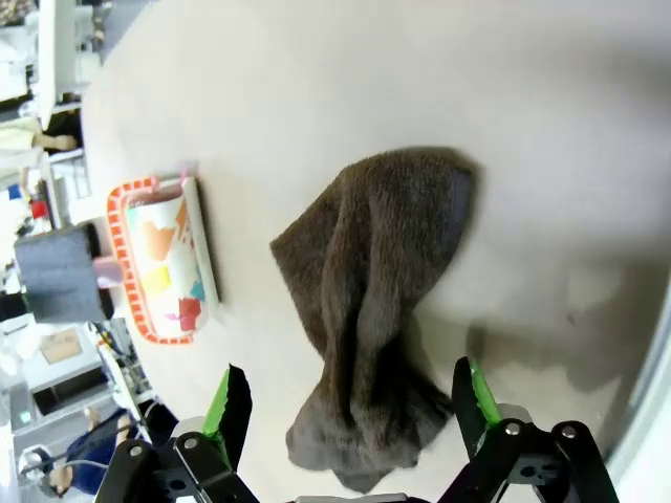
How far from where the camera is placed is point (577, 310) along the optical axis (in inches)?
4.39

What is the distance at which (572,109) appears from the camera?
94mm

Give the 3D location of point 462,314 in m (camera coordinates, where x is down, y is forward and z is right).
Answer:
(0.023, 0.147, 0.051)

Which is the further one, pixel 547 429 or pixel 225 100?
pixel 225 100

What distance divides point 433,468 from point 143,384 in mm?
2189

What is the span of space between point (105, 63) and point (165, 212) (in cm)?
32.1

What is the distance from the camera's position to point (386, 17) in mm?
127

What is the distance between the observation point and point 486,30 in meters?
0.10

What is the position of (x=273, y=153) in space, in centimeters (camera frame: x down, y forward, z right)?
(-5.7, 20.0, -3.4)

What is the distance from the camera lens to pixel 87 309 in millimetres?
269

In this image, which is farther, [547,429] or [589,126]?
[547,429]

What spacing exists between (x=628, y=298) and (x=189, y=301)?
0.887 ft

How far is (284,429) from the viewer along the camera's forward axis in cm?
29.9

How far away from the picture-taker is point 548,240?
113mm

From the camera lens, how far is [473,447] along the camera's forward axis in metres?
0.10

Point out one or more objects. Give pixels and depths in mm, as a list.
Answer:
- roll (169, 263): 258 mm
- cloth (377, 304): 141 mm
